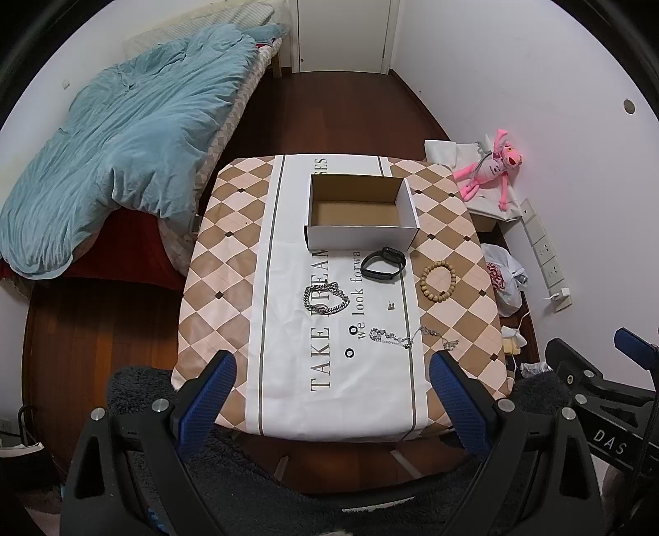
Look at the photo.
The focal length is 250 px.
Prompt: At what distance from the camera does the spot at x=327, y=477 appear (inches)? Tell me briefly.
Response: Estimated at 24.0 inches.

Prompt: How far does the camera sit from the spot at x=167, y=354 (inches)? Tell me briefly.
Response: Maybe 30.5 inches.

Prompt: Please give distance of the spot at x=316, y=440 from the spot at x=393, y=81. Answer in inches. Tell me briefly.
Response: It's about 103.4 inches.

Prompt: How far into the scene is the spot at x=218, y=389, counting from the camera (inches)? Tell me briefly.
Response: That's 3.6 inches.

